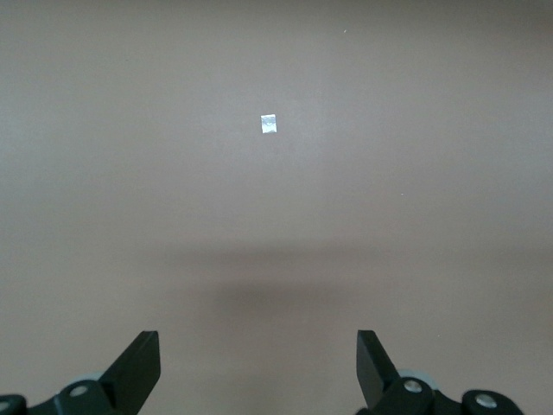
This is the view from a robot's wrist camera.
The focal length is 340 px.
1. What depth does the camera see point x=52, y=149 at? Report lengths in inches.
22.3 inches
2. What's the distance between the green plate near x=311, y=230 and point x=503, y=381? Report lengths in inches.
I can't answer that: there isn't a green plate in the photo.
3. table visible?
yes
